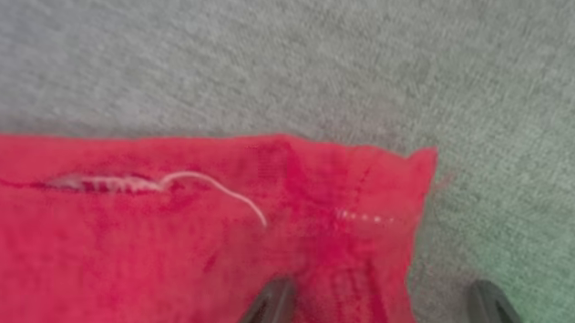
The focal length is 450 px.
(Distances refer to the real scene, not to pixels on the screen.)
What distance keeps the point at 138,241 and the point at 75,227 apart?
14 mm

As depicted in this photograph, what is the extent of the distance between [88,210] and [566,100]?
0.372 ft

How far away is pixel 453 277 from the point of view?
0.10m

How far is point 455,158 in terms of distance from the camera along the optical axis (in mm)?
103

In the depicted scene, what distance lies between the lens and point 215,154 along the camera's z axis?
0.10 metres

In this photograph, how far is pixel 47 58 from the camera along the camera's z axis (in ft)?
0.39

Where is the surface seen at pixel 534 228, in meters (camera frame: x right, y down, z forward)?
(0.058, 0.016, 0.097)

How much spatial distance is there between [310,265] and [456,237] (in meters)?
0.04

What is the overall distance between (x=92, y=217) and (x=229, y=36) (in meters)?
0.05

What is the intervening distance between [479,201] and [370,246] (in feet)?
0.10

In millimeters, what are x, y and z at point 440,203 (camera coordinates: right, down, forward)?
(35, 10, 101)

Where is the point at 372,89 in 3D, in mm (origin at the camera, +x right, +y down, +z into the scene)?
(20, -17, 108)

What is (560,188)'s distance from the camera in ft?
0.32

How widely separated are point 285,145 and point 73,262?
2.04 inches

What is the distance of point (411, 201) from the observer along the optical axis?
3.88 inches

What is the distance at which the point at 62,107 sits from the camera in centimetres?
11.6

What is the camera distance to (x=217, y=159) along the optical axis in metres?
0.10

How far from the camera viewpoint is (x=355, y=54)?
4.36 inches
